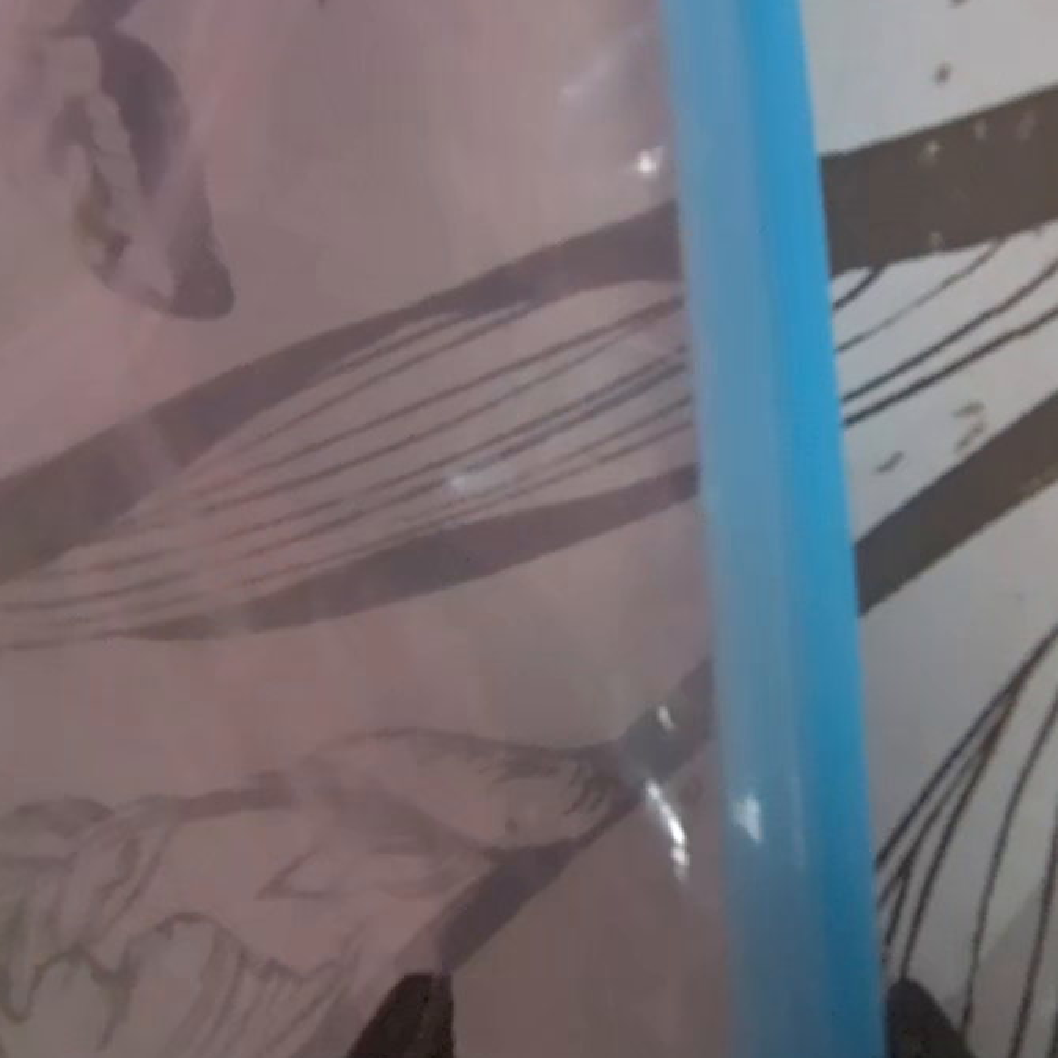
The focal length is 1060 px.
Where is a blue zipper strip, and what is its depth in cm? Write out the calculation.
Position in the image: (796, 865)
Endpoints: (699, 465), (842, 455)
Apparent span = sqrt((842 - 699)**2 + (465 - 455)**2) = 143 px
Real span ~ 1.3 cm
Depth = focal length * real span / apparent span = 1060 * 1.3 / 143 = 9.6 cm
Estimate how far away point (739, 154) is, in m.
0.092
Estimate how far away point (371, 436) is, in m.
0.109
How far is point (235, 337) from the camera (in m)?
0.113
